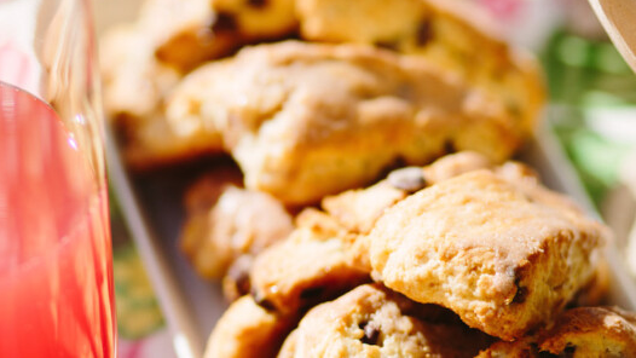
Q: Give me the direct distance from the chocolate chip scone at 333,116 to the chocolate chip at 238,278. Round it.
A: 5 cm or so.
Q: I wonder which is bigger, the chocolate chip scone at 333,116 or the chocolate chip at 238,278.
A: The chocolate chip scone is larger.
